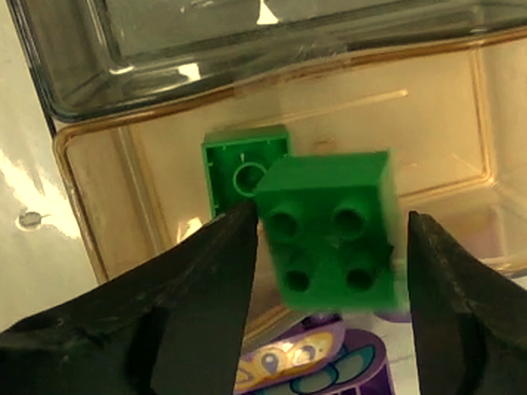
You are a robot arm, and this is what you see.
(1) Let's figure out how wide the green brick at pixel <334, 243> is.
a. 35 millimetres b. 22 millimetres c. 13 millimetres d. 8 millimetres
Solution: a.
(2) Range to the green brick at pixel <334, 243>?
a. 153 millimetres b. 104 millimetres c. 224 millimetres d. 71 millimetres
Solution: a.
